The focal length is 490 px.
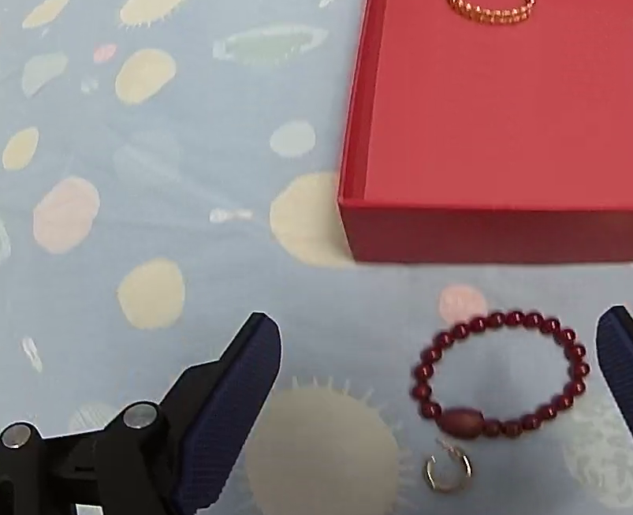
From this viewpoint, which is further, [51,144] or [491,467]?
[51,144]

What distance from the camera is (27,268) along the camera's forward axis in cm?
23.6

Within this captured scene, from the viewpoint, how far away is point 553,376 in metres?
0.172

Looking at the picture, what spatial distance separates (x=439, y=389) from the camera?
179 mm

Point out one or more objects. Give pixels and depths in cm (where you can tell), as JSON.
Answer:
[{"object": "light blue spotted cloth", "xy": [78, 143], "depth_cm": 27.0}, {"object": "dark red bead bracelet", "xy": [500, 387]}, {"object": "red tray", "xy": [592, 234], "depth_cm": 16.4}]

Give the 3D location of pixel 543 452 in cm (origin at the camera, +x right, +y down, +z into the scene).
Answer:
(8.1, 7.8, 16.0)

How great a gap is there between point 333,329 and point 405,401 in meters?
0.041

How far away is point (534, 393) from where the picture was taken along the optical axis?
0.171 metres

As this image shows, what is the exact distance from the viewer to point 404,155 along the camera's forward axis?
22.7 cm

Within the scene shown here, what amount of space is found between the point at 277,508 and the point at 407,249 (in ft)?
0.378

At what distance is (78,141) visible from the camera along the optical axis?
10.66 inches

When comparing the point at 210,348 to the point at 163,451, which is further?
the point at 210,348

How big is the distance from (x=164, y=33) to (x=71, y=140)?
0.332 feet

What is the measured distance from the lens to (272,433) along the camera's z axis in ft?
0.600

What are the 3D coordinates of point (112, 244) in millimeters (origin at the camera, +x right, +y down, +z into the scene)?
(-105, -3, 233)

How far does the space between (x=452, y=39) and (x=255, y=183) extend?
146 millimetres

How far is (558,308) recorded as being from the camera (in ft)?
0.601

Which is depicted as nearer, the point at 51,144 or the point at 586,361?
the point at 586,361
